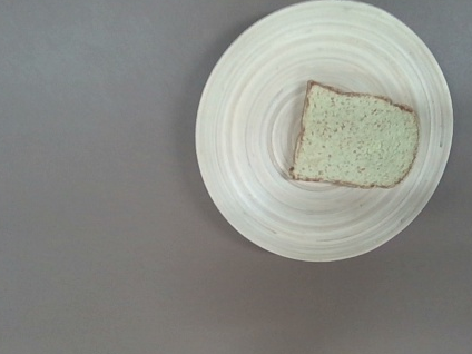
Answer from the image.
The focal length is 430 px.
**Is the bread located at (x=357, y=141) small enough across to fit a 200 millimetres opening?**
yes

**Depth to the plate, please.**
487 millimetres

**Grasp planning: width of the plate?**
301 millimetres

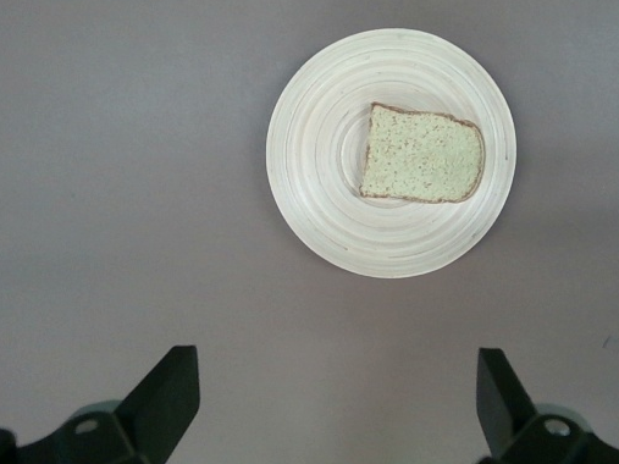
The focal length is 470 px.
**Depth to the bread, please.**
578 millimetres

